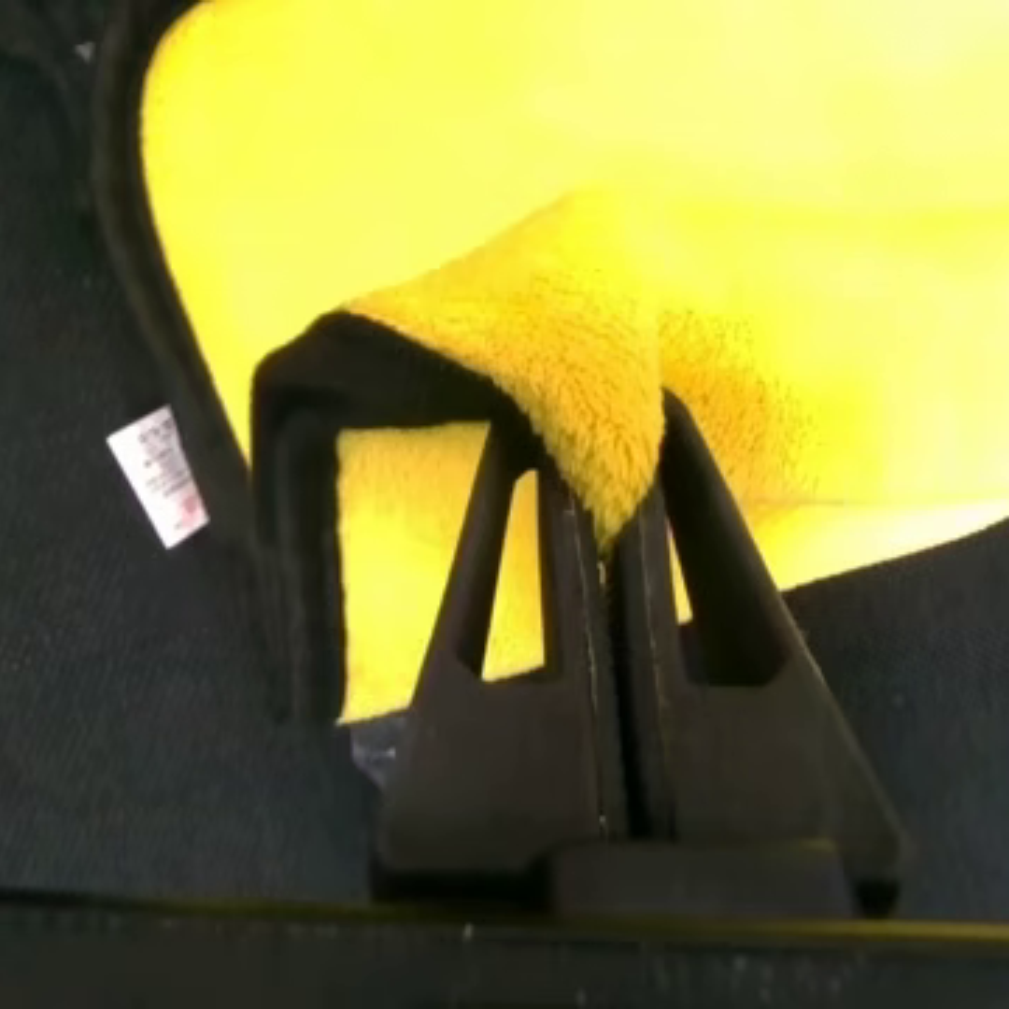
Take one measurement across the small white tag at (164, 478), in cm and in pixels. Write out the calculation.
Physical span ≈ 2.4 cm
Edges: (135, 420), (191, 533)
Span in pixels = √((191 − 135)² + (533 − 420)²) = 126 px
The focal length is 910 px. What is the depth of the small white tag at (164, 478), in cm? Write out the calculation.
Depth = focal length × physical span ÷ span in pixels = 910 × 2.4 ÷ 126 = 17.3 cm
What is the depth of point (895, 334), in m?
0.154
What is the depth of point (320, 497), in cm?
16.4
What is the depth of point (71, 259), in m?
0.168
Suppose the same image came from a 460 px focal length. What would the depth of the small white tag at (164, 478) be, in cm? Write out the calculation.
Depth = focal length × physical span ÷ span in pixels = 460 × 2.4 ÷ 126 = 8.8 cm
